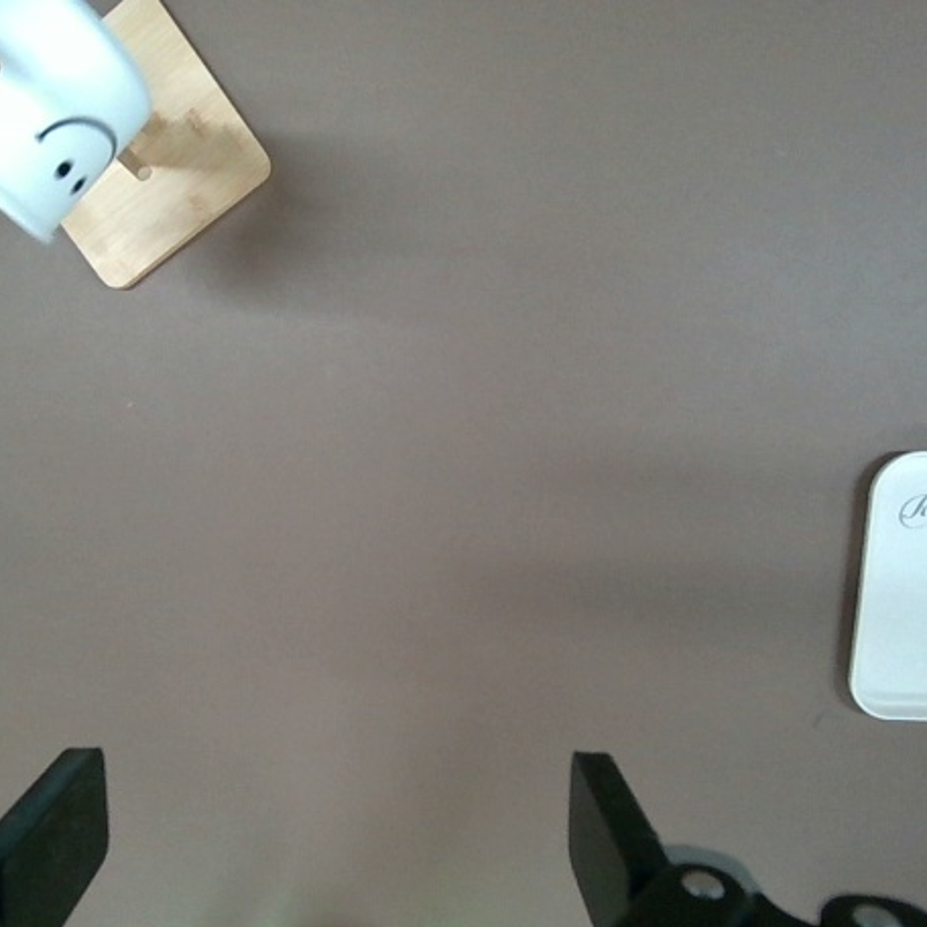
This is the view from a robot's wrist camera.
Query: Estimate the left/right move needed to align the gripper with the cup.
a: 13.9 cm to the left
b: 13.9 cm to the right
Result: a
